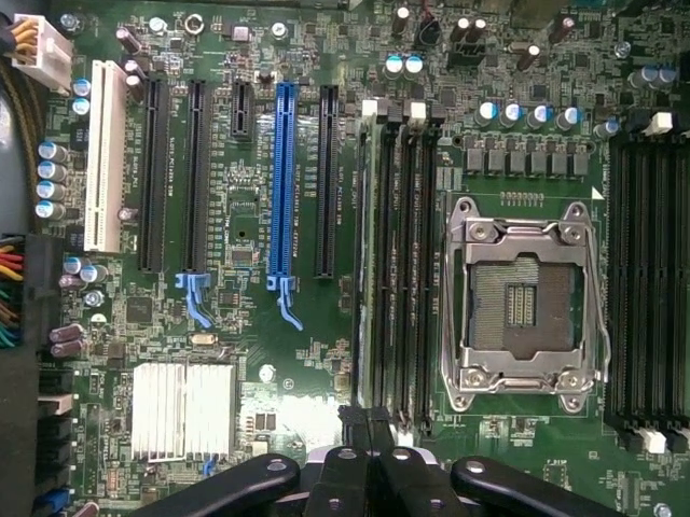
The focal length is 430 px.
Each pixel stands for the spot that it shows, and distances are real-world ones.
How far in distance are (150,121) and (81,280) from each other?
81 millimetres

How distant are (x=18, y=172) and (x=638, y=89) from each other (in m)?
0.301

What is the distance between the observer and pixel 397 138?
0.203 metres

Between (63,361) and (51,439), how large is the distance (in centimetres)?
3.5

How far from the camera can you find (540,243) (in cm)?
20.0

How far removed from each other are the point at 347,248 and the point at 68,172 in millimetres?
138

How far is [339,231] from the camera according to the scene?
0.204 m

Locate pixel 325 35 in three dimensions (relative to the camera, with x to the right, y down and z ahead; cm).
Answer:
(-0.9, -11.2, 20.6)

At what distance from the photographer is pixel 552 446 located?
0.674ft

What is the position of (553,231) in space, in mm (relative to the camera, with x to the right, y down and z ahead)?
(102, -16, 205)

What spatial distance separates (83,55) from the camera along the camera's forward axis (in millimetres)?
202

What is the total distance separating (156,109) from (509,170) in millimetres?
169

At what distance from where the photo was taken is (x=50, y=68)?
0.186 m

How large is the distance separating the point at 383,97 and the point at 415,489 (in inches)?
6.88

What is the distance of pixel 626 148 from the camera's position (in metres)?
0.205

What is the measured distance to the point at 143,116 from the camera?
0.642ft

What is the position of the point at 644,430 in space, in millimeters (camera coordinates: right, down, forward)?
(139, 77, 194)

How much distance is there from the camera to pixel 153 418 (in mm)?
191
